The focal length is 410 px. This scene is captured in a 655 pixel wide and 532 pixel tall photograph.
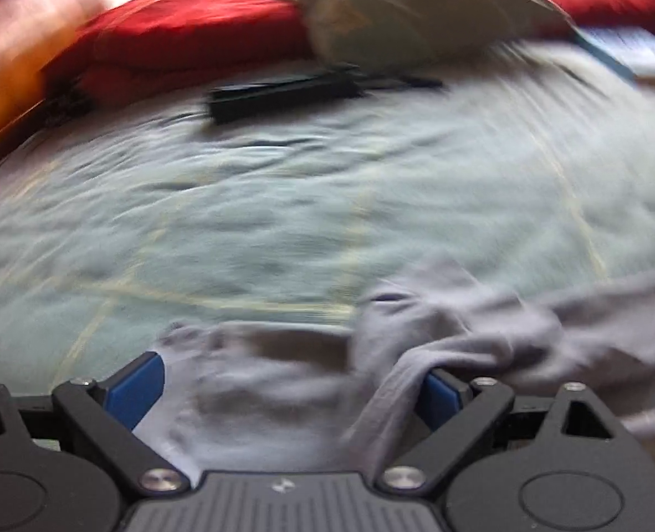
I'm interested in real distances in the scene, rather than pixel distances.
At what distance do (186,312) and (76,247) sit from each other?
6.37 inches

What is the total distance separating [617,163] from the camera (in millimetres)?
292

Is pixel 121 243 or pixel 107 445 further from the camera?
pixel 121 243

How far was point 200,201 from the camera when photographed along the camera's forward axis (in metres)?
0.335

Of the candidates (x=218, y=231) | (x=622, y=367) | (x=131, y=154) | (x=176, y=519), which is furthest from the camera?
(x=131, y=154)

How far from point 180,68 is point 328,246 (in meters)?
0.641

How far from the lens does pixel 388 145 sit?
36.9cm

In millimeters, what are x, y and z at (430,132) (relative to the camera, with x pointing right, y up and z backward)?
(103, 129, -382)

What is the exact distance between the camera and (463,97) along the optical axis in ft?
1.457

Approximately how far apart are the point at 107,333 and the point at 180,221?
0.388 ft

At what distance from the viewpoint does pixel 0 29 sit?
0.676m

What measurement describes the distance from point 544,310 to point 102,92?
2.860ft

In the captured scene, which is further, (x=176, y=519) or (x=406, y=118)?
(x=406, y=118)

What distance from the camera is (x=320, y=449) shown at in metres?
0.161

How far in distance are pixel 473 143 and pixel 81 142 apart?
2.088 ft

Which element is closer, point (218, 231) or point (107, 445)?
point (107, 445)

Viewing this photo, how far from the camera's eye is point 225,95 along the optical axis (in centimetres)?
48.2

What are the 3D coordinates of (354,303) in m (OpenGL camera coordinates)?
(0.015, -0.020, -0.225)

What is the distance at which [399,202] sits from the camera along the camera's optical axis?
29.2cm

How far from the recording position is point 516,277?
0.720ft

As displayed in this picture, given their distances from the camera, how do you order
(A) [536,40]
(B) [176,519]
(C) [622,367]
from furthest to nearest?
1. (A) [536,40]
2. (C) [622,367]
3. (B) [176,519]

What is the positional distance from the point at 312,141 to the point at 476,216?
202 millimetres

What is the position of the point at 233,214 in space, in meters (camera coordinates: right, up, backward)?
(-0.072, 0.040, -0.311)
